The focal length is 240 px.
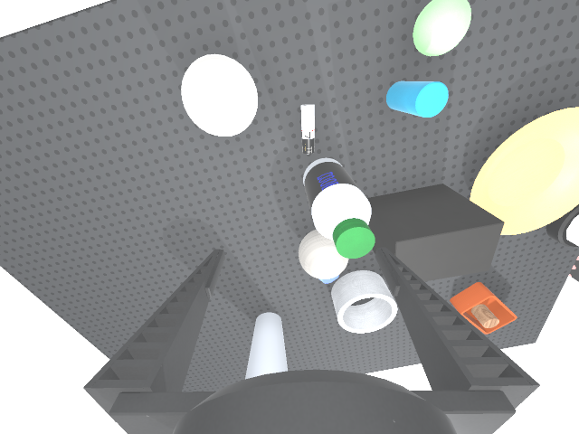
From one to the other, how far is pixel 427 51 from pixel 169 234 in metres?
0.357

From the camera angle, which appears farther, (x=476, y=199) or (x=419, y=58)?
(x=476, y=199)

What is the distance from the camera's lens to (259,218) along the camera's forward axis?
0.322 meters

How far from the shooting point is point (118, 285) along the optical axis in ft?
1.214

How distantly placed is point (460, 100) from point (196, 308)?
324 millimetres

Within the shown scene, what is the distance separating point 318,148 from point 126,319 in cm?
43.1

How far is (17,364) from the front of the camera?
5.563ft

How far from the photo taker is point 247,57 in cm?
23.0

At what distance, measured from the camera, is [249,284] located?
383mm

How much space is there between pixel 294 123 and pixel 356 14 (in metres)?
0.110

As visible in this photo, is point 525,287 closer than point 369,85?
No

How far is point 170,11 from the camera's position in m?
0.210

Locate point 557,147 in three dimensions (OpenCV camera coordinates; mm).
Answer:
(327, -84, 288)

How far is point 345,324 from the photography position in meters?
0.370

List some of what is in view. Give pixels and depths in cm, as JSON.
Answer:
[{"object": "cylinder", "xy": [418, 98], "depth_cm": 19.7}, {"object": "battery", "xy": [308, 127], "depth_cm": 25.2}, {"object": "box", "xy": [435, 231], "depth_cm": 23.1}, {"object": "bottle", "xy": [338, 208], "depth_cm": 19.4}, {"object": "ball", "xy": [219, 95], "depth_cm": 18.7}]

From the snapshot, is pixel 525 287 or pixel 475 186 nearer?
pixel 475 186

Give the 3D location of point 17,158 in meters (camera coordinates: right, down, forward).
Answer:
(-0.307, -0.066, 0.267)

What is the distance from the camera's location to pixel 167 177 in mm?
286
